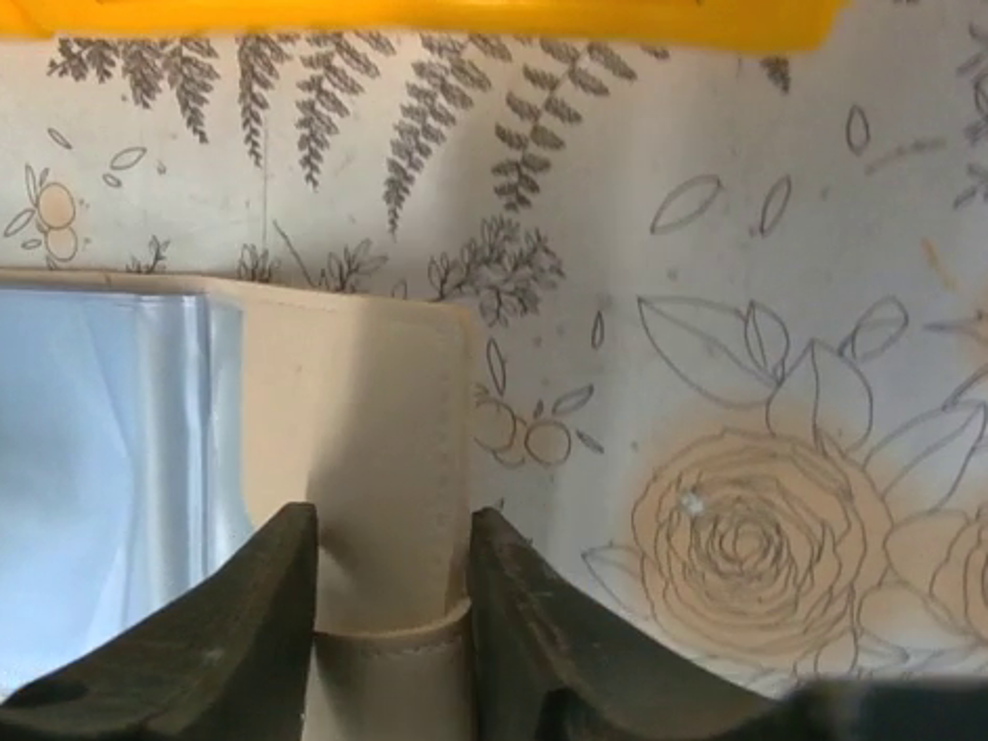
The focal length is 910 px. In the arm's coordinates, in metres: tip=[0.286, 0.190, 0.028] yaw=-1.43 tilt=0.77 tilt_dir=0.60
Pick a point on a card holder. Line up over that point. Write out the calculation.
Card holder: at (357, 362)
Going straight down, the gripper lands at: (389, 524)
Error right in the picture ≈ -0.004 m
Error up in the picture ≈ 0.027 m
Picture right, in the arm's axes = (cos(yaw), sin(yaw)) = (cos(-1.43), sin(-1.43)) = (0.140, -0.990)
Picture up, in the arm's axes = (-sin(yaw), cos(yaw)) = (0.990, 0.140)
Move = error right × picture right + error up × picture up = -0.004 × (0.140, -0.990) + 0.027 × (0.990, 0.140) = (0.026, 0.008) m
Goal = tip + move = (0.286, 0.190) + (0.026, 0.008) = (0.312, 0.198) m
Distance to move = √(0.026² + 0.008²) = 0.027 m
Already lined up (within 0.02 m)? 0.027 ≥ 0.02, so no
